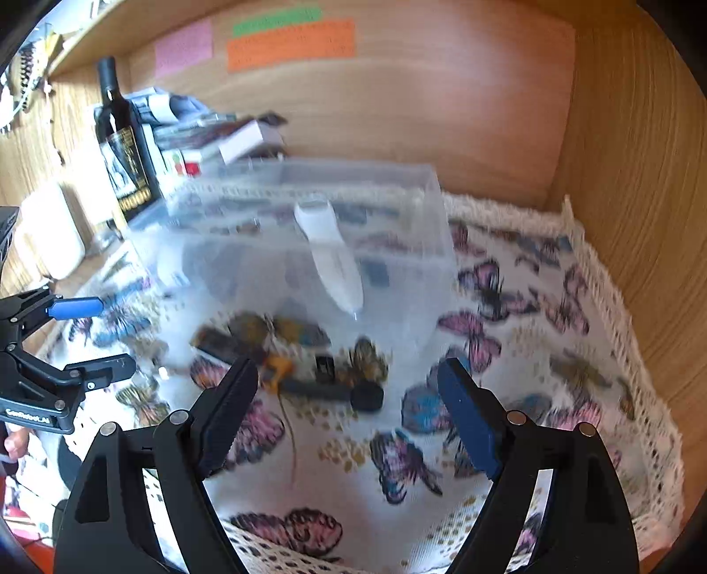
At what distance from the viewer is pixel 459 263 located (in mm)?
247

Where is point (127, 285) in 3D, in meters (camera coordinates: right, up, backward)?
(-0.240, 0.007, -0.227)

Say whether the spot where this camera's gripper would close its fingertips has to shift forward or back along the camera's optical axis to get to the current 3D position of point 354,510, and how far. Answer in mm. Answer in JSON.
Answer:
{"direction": "back", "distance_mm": 23}

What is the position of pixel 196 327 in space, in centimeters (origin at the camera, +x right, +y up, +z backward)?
(-11.9, -2.8, -19.1)

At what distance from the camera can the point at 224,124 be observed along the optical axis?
1.034 feet

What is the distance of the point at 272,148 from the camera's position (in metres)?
0.355

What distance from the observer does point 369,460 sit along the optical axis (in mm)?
128

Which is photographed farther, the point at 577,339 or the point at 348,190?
the point at 348,190

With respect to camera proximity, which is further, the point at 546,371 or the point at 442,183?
the point at 442,183

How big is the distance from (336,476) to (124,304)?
251 millimetres

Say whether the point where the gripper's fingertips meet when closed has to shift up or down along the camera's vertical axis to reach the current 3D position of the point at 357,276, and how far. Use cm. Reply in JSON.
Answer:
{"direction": "up", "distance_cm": 4.6}

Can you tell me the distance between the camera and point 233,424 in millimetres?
78

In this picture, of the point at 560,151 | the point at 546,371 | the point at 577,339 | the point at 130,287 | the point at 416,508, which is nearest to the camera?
the point at 416,508

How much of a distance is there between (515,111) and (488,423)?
39.9 cm

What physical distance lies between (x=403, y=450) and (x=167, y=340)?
0.623 feet

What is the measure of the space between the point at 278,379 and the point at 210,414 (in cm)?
8.7

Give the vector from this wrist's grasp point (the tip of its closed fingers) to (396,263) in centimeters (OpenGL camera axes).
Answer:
(2.4, 5.2, -1.1)

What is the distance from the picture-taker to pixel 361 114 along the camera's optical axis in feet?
1.082

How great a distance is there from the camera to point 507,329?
0.189 m

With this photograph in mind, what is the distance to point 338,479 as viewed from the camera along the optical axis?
120 millimetres

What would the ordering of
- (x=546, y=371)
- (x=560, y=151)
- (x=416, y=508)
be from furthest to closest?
(x=560, y=151), (x=546, y=371), (x=416, y=508)

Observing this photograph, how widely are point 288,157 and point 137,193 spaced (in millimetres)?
243

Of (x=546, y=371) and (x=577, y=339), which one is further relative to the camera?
(x=577, y=339)

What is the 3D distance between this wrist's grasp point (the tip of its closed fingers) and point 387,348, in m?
0.059

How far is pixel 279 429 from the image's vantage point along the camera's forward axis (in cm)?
14.1

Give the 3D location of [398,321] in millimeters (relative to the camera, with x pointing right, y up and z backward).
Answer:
(34, -19, -178)

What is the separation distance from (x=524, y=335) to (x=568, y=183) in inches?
10.17
